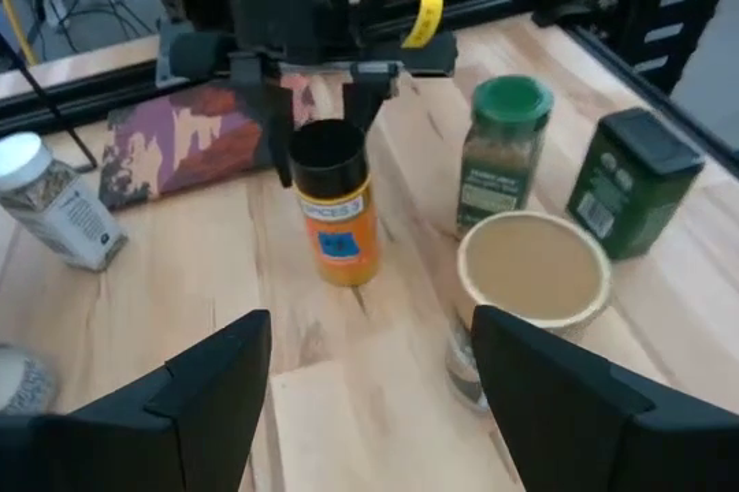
<question>Suppose this picture is shown in an ordinary, unmirrored preview. Does the green-lidded jar located at [512, 104] appear on the right or left side of the black lid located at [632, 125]?</question>
<answer>Left</answer>
<question>Suppose the picture is rotated 360 degrees. Which side of the gripper would the black lid then be on, right or left?</question>
<answer>Right</answer>
